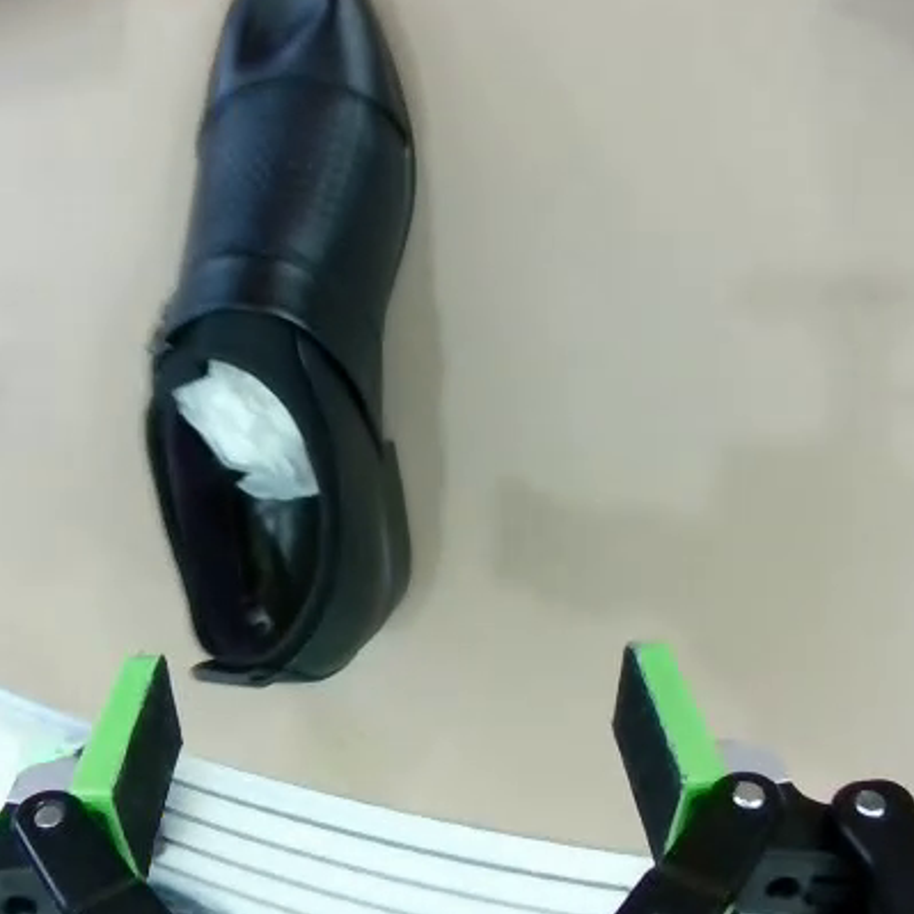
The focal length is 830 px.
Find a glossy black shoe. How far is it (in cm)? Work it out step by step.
Position in the image: (305, 152)
Opposite edges: (165, 311), (382, 313)
Apparent size = sqrt((382 - 165)^2 + (313 - 311)^2) = 217 px
Actual size ≈ 7.2 cm
Distance from the camera = focal length * actual size / apparent size = 830 * 7.2 / 217 = 27.5 cm
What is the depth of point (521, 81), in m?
0.288
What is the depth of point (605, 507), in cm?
29.9
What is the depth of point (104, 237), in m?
0.365
